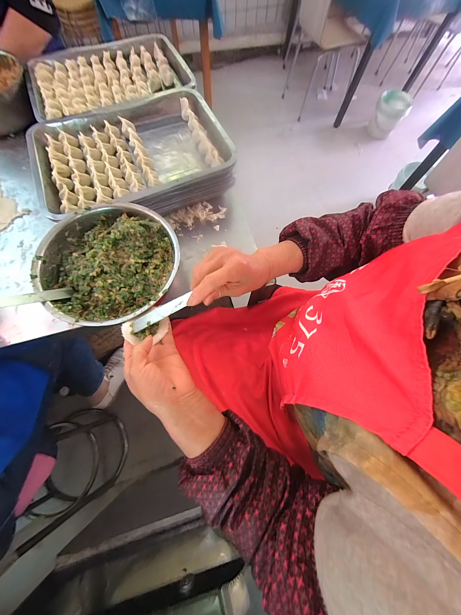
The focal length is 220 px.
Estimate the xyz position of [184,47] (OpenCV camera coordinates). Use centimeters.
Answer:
(-33.9, -191.0, 158.3)

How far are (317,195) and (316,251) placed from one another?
5.992 feet

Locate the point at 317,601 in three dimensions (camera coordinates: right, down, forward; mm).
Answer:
(73, 244, 179)

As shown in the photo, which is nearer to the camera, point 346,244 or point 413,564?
point 413,564

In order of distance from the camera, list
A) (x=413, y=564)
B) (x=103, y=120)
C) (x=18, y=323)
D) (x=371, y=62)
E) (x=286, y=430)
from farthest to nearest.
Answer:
(x=371, y=62), (x=103, y=120), (x=18, y=323), (x=286, y=430), (x=413, y=564)

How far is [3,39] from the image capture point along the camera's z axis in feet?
1.97

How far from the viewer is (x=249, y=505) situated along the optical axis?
225mm

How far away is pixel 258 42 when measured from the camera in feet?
5.45

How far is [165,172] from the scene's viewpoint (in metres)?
0.49

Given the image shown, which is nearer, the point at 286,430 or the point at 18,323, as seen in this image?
the point at 286,430

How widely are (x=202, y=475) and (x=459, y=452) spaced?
225mm

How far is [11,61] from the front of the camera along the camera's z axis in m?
0.54

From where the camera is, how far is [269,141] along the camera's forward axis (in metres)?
1.68

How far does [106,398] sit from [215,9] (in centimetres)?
200.4

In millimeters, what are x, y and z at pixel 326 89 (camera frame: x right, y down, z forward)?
(744, -1694, 1674)

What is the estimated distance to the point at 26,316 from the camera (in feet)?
1.48

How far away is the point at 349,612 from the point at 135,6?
71.64 inches

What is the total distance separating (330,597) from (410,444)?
0.467 feet

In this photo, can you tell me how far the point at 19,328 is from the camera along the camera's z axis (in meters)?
0.44

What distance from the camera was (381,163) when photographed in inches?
67.80

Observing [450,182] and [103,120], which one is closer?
[103,120]

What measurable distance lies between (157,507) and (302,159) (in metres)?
2.24

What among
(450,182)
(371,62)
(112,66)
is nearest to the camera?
(112,66)
